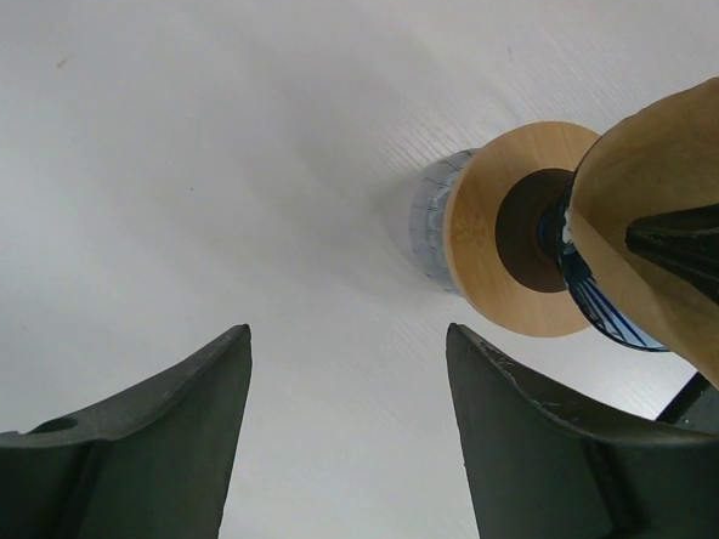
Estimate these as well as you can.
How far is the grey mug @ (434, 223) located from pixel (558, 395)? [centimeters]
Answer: roughly 21.6 centimeters
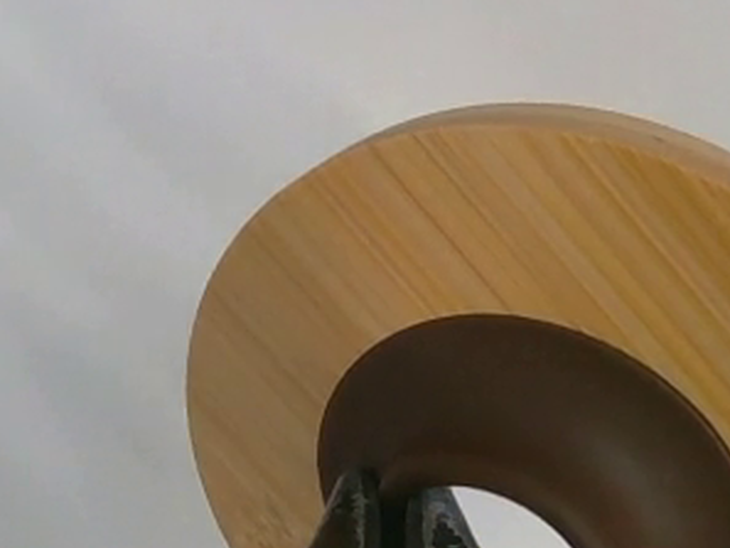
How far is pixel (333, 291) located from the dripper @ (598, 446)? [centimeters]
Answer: roughly 4.2 centimeters
